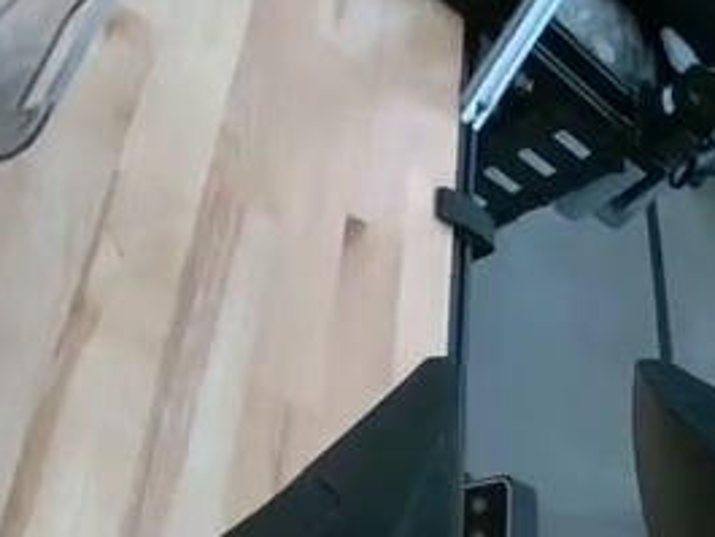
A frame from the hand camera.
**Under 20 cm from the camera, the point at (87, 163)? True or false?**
false

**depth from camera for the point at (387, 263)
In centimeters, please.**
Approximately 54.3 cm.

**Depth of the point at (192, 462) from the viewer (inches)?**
It's about 16.0 in away.

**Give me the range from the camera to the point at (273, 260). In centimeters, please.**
It's about 48.2 cm away.

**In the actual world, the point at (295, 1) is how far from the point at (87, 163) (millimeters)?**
About 212 mm, straight-line.

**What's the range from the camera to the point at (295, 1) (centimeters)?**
Depth: 57.3 cm.

